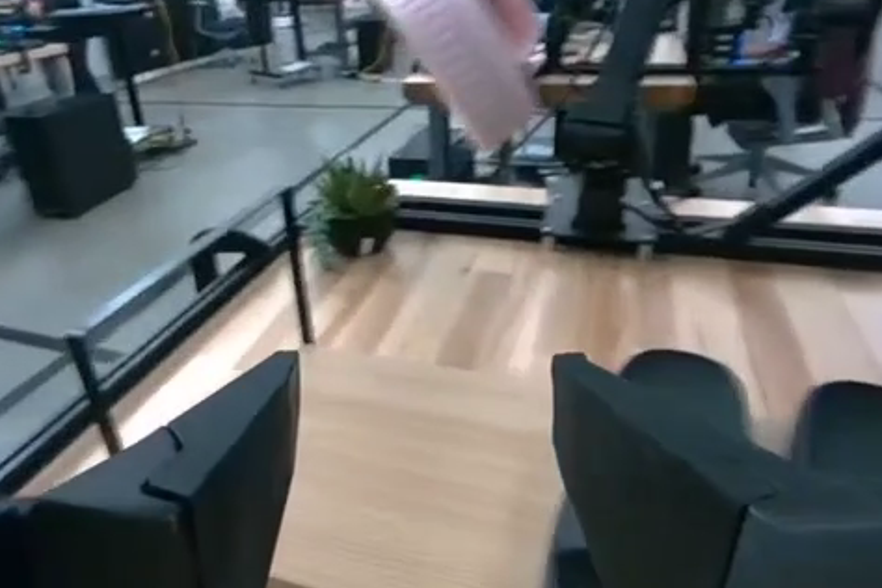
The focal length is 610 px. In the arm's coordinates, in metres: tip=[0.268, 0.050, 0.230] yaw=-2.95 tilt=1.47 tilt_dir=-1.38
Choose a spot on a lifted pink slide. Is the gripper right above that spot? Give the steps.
Lifted pink slide: at (453, 32)
Spot straight below the gripper: below the picture
Gap right in the picture ≈ 0.020 m
Gap up in the picture ≈ 0.145 m
Picture right, in the arm's axes = (cos(yaw), sin(yaw)) = (cos(-2.95), sin(-2.95)) = (-0.982, -0.190)
Picture up, in the arm's axes = (-sin(yaw), cos(yaw)) = (0.190, -0.982)
Move = gap right * picture right + gap up * picture up = 0.020 * (-0.982, -0.190) + 0.145 * (0.190, -0.982) = (0.008, -0.146) m
New position = tip + move = (0.268, 0.050) + (0.008, -0.146) = (0.276, -0.096) m
Distance to move = sqrt(0.008^2 + (-0.146)^2) = 0.146 m
Lined up (within 0.02 m)? 0.146 >= 0.02, so no
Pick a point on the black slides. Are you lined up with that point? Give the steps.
Black slides: at (823, 441)
Spot straight below the gripper: below the picture
Gap right in the picture ≈ 0.215 m
Gap up in the picture ≈ 0.158 m
Picture right, in the arm's axes = (cos(yaw), sin(yaw)) = (cos(-2.95), sin(-2.95)) = (-0.982, -0.190)
Picture up, in the arm's axes = (-sin(yaw), cos(yaw)) = (0.190, -0.982)
Move = gap right * picture right + gap up * picture up = 0.215 * (-0.982, -0.190) + 0.158 * (0.190, -0.982) = (-0.181, -0.196) m
New position = tip + move = (0.268, 0.050) + (-0.181, -0.196) = (0.087, -0.146) m
Distance to move = sqrt((-0.181)^2 + (-0.196)^2) = 0.267 m
Lined up (within 0.02 m)? 0.267 >= 0.02, so no
